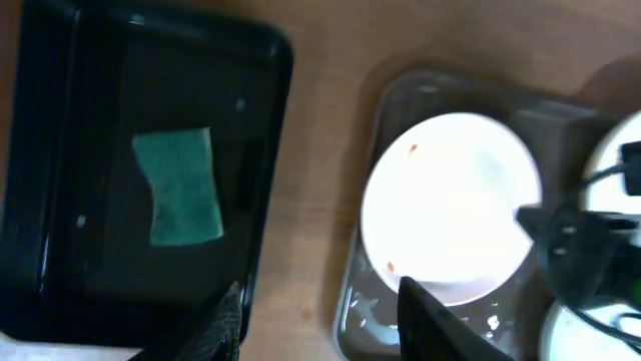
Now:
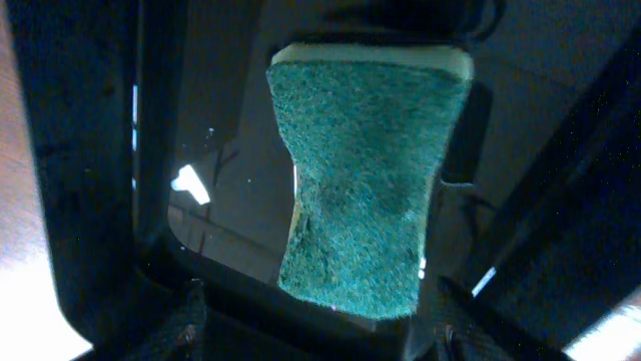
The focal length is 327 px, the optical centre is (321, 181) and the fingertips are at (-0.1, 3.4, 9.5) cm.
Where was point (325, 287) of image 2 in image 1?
[172, 231]
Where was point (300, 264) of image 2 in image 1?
[160, 224]
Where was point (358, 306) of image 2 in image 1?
[189, 236]
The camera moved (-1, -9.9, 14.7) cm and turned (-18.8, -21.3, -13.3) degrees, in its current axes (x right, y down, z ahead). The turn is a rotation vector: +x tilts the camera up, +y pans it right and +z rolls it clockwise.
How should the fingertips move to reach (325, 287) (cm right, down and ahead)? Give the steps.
Same point in image 1: (172, 231)
Lens distortion: small
Without the rotation = (172, 231) rotated by (18.8, 21.3, 13.3) degrees = (307, 103)
Disparity in y = 103 - 287 = -184 px
Pixels from centre = 103 - 181 = -78 px
Depth = (focal length × move down - pixels from centre × move ahead) / disparity = (327 × (-9.9) - (-78) × 14.7) / (-184) = (-3237.3 - (-1146.6)) / (-184) = -2090.7 / (-184) = 11.4 cm
Right of the camera = (x - centre x) × depth / focal length = (325 - 321) × 11.4 / 327 = 0.1 cm
Down from the camera = (y - centre y) × depth / focal length = (287 - 181) × 11.4 / 327 = 3.7 cm
From the fingertips = (right, down, depth) - fingertips = (0.1, 3.7, 11.4) - (-0.1, 3.4, 9.5) = (0.2, 0.3, 1.9) cm
Would closing now pinch that exact spot? no
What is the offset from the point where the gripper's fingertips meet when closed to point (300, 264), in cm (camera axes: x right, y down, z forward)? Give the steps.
Same point in image 1: (160, 224)
Lens distortion: small
Without the rotation = (160, 224) rotated by (18.8, 21.3, 13.3) degrees = (298, 94)
Disparity in y = 94 - 264 = -170 px
Pixels from centre = 94 - 181 = -87 px
Depth = (focal length × move down - pixels from centre × move ahead) / disparity = (327 × (-9.9) - (-87) × 14.7) / (-170) = (-3237.3 - (-1278.9)) / (-170) = -1958.4 / (-170) = 11.5 cm
Right of the camera = (x - centre x) × depth / focal length = (300 - 321) × 11.5 / 327 = -0.7 cm
Down from the camera = (y - centre y) × depth / focal length = (264 - 181) × 11.5 / 327 = 2.9 cm
From the fingertips = (right, down, depth) - fingertips = (-0.7, 2.9, 11.5) - (-0.1, 3.4, 9.5) = (-0.6, -0.5, 2.0) cm
Would closing now pinch that exact spot? no
